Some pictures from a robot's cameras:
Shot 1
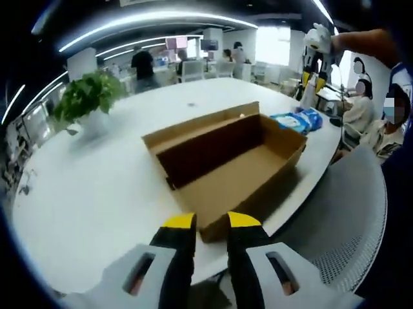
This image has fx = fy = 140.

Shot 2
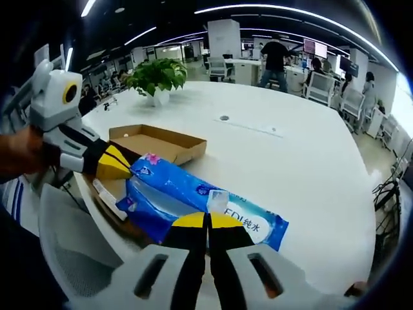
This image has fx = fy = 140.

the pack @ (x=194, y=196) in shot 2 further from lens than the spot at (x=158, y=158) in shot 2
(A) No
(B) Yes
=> A
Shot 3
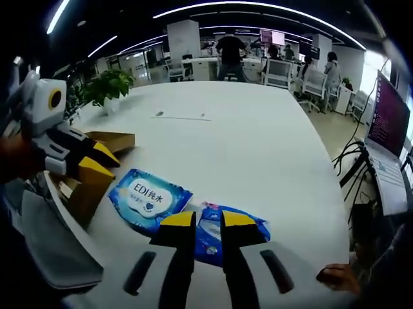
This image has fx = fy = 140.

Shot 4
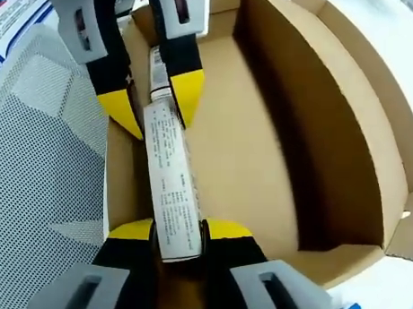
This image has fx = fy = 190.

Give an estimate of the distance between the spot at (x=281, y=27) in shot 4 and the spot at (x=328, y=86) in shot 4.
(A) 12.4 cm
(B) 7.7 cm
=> B
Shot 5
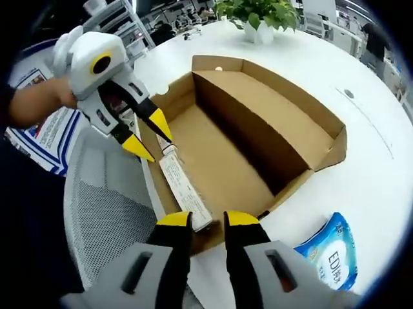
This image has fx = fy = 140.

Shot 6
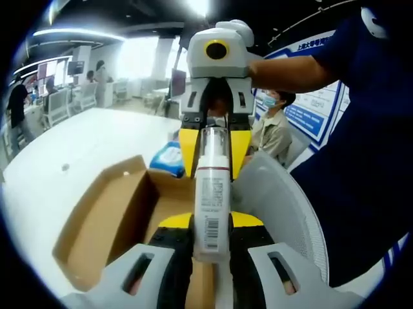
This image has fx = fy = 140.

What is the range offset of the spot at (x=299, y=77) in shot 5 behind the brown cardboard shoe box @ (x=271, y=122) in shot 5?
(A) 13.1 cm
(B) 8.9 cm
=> A
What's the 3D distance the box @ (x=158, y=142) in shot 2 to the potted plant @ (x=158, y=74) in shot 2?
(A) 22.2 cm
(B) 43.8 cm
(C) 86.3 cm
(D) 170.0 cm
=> B
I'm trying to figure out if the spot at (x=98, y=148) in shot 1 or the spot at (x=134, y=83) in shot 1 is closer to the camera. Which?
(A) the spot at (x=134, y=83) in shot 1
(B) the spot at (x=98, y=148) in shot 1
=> B
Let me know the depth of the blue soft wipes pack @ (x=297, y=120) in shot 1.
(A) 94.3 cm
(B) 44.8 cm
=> B
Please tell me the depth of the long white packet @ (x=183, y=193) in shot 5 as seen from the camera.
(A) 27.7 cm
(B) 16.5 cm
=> B
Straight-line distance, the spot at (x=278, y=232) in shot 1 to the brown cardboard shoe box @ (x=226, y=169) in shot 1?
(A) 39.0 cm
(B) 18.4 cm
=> B
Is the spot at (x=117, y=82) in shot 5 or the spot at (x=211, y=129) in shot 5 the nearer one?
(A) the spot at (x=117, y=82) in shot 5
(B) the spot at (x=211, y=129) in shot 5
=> A
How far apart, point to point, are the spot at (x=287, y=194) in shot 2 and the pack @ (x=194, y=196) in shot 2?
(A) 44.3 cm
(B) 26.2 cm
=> B
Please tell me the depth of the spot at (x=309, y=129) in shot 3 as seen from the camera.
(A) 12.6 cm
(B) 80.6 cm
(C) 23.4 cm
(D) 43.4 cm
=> D
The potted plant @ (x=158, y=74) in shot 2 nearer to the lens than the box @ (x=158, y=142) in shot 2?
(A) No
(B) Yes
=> A
